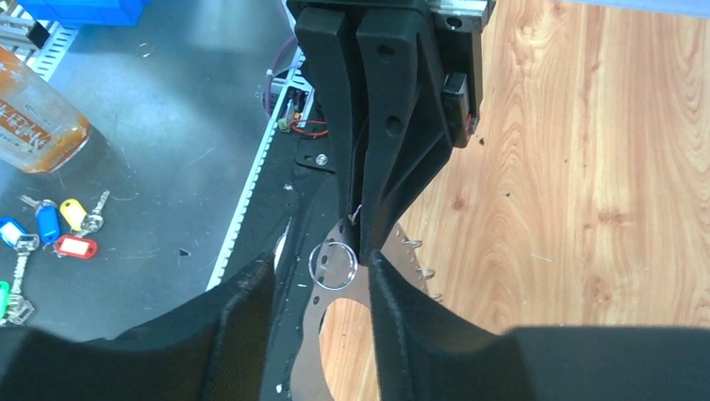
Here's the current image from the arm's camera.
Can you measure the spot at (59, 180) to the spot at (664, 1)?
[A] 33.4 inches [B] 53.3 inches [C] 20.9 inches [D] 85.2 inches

A

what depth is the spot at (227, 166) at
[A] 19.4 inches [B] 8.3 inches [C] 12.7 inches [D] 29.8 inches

A

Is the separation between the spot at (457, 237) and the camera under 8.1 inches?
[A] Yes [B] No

B

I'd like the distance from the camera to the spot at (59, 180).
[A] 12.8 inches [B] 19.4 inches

B

